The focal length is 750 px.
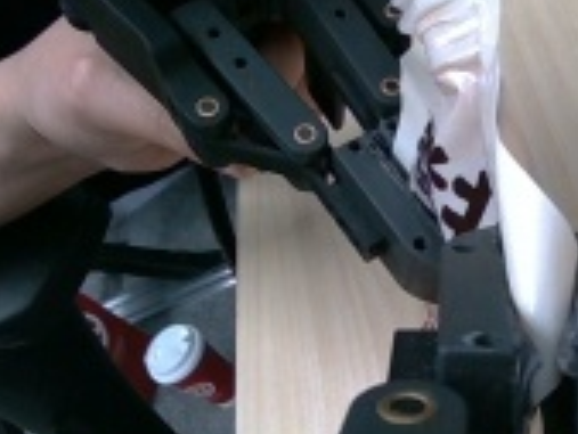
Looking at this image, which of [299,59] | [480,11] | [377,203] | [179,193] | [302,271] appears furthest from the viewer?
[179,193]

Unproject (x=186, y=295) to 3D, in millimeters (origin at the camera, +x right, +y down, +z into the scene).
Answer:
(-172, 139, 1368)

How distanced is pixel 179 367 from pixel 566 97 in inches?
35.14

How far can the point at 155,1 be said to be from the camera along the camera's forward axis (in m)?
0.19

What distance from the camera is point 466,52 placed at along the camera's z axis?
0.12m

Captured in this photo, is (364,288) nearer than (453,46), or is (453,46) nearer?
(453,46)

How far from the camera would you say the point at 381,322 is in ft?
0.87

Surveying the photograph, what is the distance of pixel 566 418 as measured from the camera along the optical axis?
0.244 feet

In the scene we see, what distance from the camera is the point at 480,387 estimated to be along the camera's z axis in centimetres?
7.1

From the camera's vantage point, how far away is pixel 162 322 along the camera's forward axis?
1358mm

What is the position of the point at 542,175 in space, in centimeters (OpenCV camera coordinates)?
(9.3, -1.5, 26.3)

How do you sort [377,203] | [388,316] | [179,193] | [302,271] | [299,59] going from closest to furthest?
1. [377,203]
2. [299,59]
3. [388,316]
4. [302,271]
5. [179,193]

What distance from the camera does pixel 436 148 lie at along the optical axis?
13.9 cm

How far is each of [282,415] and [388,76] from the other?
136 millimetres

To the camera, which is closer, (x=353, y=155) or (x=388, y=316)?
(x=353, y=155)

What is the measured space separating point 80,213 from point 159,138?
146 mm

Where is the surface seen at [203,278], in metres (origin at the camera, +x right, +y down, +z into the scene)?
(-0.143, 0.109, 1.369)

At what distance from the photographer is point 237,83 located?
7.14 inches

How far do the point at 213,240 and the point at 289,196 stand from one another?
3.492ft

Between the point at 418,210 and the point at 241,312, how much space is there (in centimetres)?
15.6

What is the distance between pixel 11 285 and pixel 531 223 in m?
0.30

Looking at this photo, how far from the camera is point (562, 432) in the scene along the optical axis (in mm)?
75
